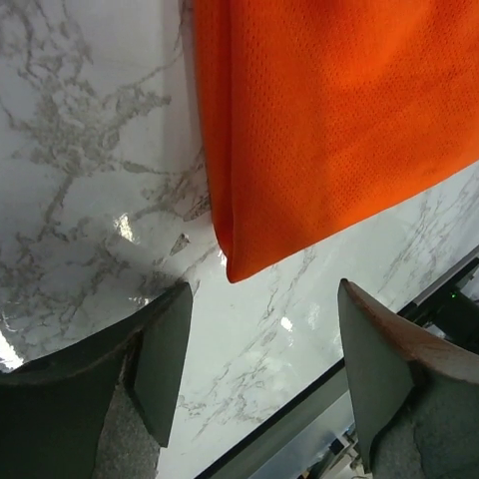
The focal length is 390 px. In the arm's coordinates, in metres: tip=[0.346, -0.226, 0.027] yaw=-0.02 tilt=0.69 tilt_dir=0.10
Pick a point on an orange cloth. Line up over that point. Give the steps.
Orange cloth: pixel (341, 105)
Where the gripper would land: (231, 259)
Error right in the image ≈ 0.030 m
Error up in the image ≈ 0.066 m
Image right, in the arm's axes = (cos(yaw), sin(yaw)) = (cos(-0.02), sin(-0.02)) = (1.000, -0.020)
Image up, in the arm's axes = (-sin(yaw), cos(yaw)) = (0.020, 1.000)
Move = error right × image right + error up × image up = 0.030 × (1.000, -0.020) + 0.066 × (0.020, 1.000) = (0.031, 0.065) m
Goal = tip + move = (0.346, -0.226) + (0.031, 0.065) = (0.377, -0.161) m
Length of the move = √(0.031² + 0.065²) = 0.072 m
Lined up before moving (within 0.02 m)? 0.072 ≥ 0.02, so no
